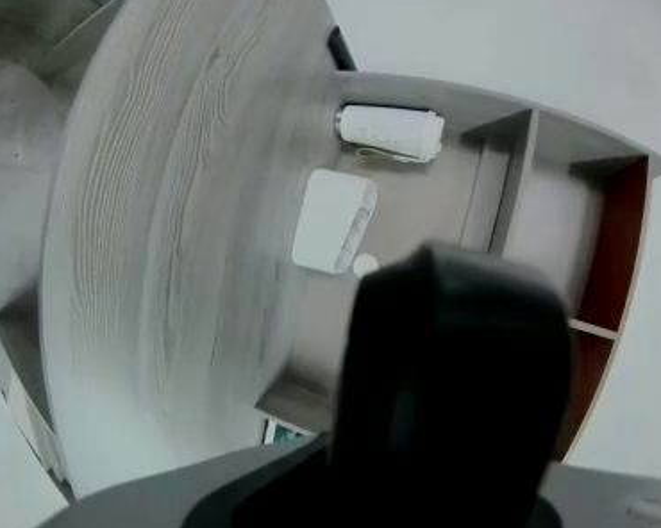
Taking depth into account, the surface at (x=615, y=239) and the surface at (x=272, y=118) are 58 cm apart.
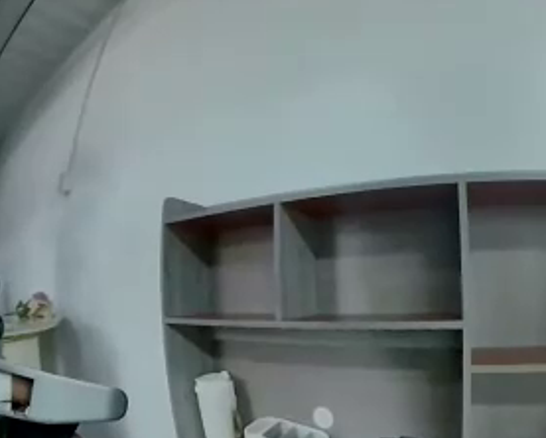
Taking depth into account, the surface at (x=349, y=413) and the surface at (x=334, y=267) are 31 cm apart.
